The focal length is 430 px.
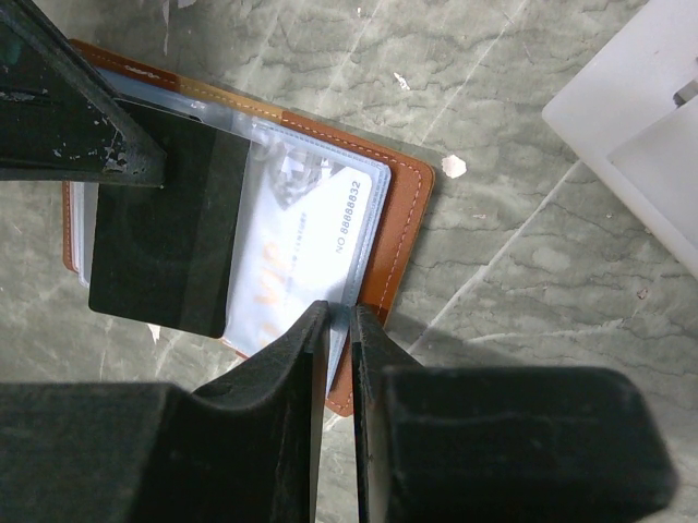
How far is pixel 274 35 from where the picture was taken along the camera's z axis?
5.55 inches

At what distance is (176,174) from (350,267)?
0.234ft

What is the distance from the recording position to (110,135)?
0.441 ft

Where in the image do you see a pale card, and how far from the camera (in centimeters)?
(316,234), 14.7 centimeters

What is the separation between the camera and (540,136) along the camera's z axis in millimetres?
118

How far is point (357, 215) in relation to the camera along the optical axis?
0.456 ft

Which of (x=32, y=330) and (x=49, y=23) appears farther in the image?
(x=32, y=330)

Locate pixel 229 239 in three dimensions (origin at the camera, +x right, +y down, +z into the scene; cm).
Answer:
(-4.8, -0.7, 16.2)

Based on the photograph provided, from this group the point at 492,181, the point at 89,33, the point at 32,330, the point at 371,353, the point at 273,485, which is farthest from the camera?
the point at 32,330

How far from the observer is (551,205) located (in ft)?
0.399

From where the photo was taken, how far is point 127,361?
22.5 cm

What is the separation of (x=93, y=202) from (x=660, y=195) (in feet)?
0.651

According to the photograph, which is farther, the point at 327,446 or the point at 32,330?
the point at 32,330

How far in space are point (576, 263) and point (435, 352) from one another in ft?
0.179

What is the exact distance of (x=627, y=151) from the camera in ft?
0.260

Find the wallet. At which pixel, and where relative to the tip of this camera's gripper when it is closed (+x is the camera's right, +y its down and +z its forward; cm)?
(399,229), offset (1.7, -2.6, -1.2)

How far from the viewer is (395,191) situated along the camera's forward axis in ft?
0.443

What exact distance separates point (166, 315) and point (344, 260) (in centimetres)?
8.1

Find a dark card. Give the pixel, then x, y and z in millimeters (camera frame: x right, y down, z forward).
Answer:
(165,234), at (-73, -9, 162)

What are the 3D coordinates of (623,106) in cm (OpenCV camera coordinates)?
(4.5, -2.6, 7.2)

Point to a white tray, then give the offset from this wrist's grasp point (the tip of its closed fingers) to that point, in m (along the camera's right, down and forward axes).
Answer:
[623,120], offset (0.050, -0.041, -0.075)
